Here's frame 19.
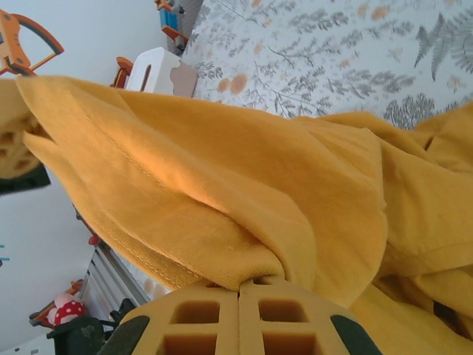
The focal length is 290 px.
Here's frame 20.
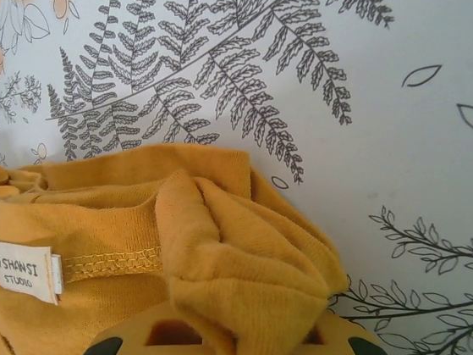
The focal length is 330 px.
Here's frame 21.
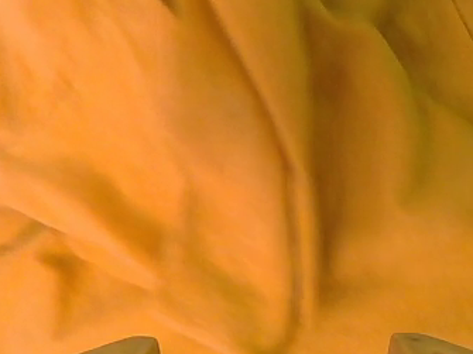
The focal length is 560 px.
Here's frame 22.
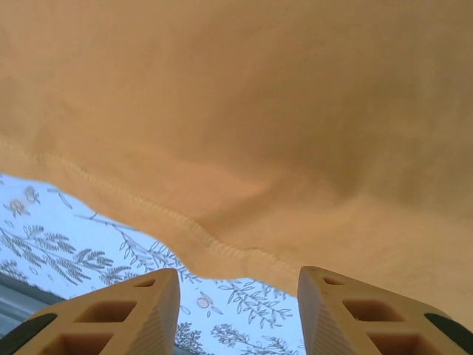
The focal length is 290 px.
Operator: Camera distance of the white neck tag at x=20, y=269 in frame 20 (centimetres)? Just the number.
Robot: 10.0
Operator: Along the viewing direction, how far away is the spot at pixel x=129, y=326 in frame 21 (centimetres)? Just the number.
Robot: 22.9
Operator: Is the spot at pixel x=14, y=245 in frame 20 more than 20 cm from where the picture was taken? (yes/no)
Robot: No.
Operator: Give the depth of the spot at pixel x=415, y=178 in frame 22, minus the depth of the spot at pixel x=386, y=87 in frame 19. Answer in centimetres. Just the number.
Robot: -21.2
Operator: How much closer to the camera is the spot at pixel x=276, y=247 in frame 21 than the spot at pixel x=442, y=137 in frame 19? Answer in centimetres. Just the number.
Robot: 9.3
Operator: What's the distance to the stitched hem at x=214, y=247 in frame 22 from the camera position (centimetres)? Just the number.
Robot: 15.7
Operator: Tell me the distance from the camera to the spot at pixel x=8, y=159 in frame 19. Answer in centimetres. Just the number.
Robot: 16.9
